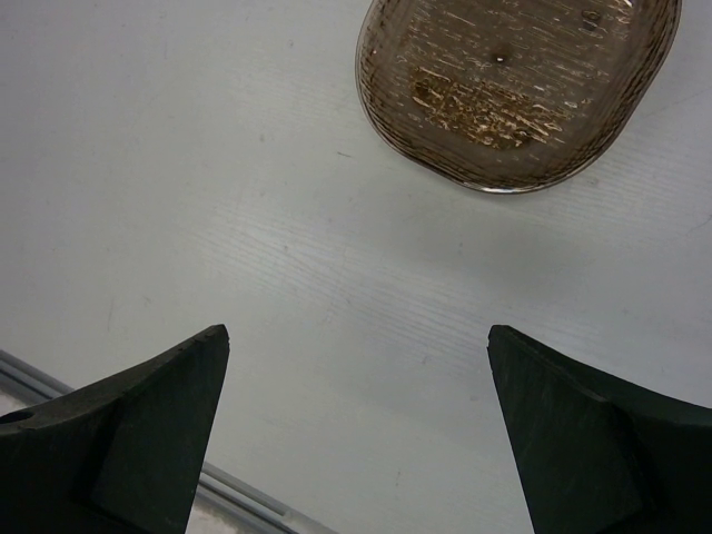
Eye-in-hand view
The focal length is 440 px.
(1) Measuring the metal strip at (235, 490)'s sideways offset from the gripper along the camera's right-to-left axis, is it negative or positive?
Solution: Positive
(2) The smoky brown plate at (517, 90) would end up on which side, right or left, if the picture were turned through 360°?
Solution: Right
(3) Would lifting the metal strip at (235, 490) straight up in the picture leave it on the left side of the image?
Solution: Yes
